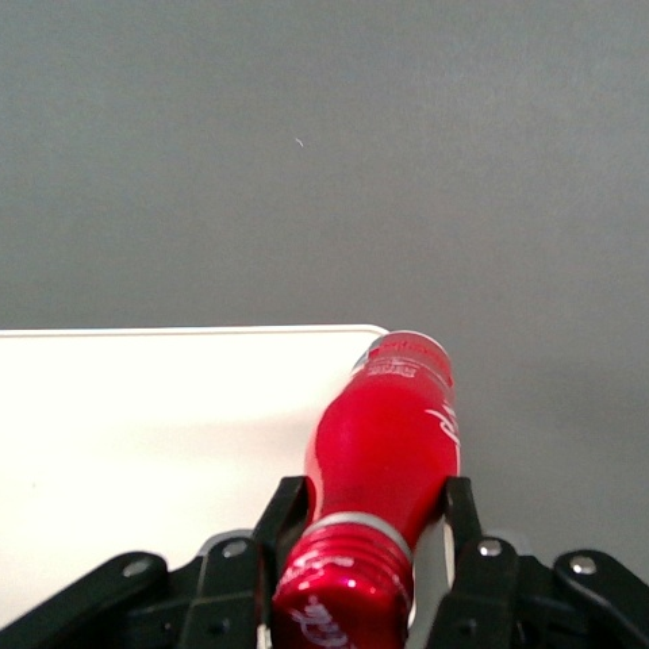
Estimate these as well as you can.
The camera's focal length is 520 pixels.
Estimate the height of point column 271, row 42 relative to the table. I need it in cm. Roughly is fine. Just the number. 0
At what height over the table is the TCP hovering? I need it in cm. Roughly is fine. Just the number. 25
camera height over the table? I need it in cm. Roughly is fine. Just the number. 40
